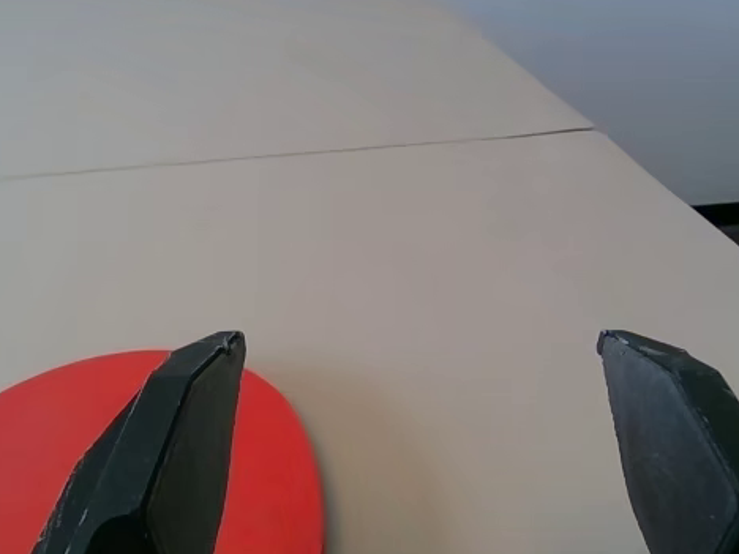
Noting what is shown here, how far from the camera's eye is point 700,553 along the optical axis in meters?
0.08

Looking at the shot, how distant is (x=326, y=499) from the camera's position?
194 millimetres

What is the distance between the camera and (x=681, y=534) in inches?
3.42

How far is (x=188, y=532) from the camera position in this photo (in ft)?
0.29

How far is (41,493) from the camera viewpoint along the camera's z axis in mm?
189

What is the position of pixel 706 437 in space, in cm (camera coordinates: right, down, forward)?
(4.7, 2.2, 8.4)

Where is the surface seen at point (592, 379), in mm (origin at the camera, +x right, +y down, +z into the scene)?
(85, 39, 234)

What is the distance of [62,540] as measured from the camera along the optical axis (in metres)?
0.07

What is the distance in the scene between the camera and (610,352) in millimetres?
119

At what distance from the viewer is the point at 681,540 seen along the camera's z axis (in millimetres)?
87

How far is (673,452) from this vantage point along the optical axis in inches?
3.61
